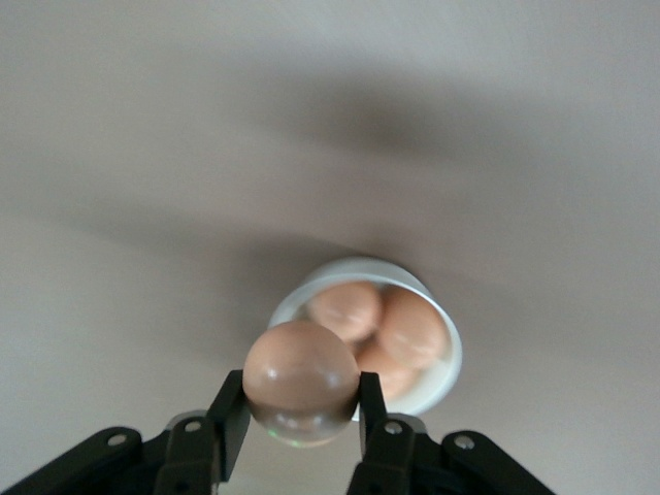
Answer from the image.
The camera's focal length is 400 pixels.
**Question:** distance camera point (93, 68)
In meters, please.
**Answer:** 0.239

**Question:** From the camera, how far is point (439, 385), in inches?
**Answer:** 10.4

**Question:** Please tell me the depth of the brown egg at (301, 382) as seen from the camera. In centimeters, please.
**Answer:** 13.4

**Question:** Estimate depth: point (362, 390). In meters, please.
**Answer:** 0.140

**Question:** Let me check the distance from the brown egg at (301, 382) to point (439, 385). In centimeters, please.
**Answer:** 16.1

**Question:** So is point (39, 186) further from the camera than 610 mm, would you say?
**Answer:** no

